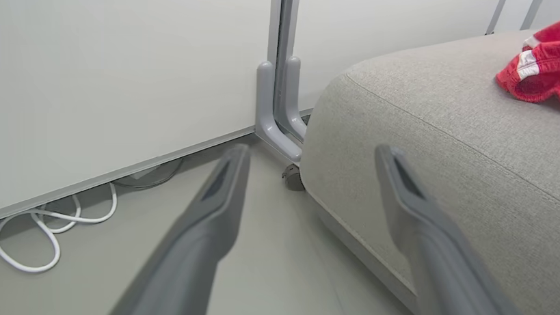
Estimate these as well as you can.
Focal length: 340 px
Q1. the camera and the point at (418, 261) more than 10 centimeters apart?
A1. No

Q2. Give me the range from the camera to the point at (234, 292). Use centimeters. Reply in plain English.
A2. Maybe 57.6 centimeters.

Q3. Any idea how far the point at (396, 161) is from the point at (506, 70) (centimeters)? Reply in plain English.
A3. Roughly 41.4 centimeters.

